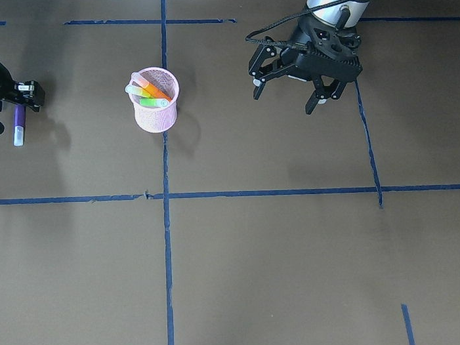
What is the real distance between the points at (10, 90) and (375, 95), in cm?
71.1
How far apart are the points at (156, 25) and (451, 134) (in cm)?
65.3
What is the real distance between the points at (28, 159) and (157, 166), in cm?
24.4
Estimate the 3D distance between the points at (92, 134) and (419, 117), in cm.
66.0
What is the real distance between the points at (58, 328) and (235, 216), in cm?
35.0
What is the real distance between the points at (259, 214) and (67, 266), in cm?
35.0
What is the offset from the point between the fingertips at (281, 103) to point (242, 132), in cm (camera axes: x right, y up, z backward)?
-5.0, -4.6, -14.0
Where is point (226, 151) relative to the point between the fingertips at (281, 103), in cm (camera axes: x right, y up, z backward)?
-8.2, -8.2, -12.8
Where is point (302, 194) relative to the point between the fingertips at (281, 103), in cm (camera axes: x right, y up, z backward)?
5.8, -16.2, -10.1
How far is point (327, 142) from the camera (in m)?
0.894
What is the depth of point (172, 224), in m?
0.815
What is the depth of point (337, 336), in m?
0.750
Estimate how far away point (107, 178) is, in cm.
84.4
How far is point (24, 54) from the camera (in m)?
0.945
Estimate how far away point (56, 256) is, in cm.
78.2
